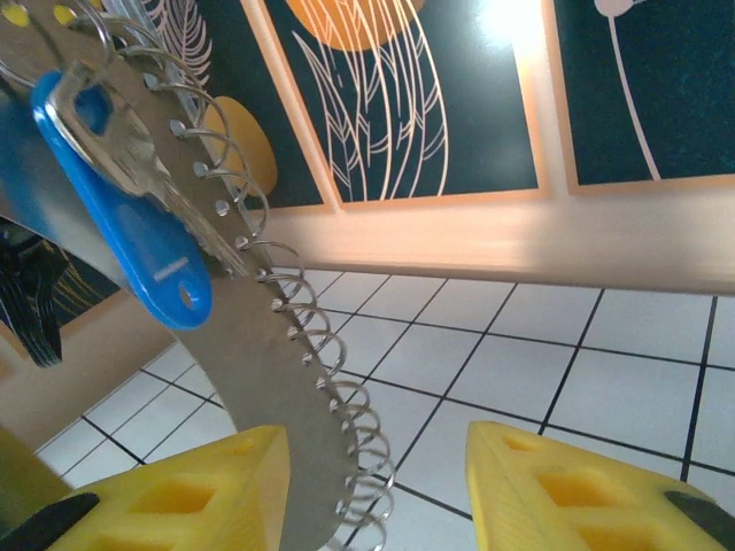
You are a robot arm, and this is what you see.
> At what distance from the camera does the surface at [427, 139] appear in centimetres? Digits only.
56.0
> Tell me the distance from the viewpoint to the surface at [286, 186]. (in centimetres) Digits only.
77.1
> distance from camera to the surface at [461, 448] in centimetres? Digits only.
39.1
